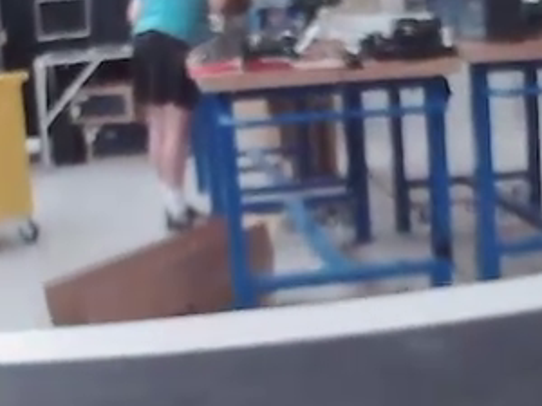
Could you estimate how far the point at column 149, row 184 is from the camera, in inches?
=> approximately 251.0 in
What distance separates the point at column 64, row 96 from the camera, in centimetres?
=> approximately 773.3 cm
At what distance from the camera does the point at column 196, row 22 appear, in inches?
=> approximately 201.7 in
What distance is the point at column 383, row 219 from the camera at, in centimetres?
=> approximately 482.3 cm
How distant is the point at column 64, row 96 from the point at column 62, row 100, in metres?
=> approximately 0.033 m
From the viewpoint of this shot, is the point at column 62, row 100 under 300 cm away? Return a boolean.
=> false
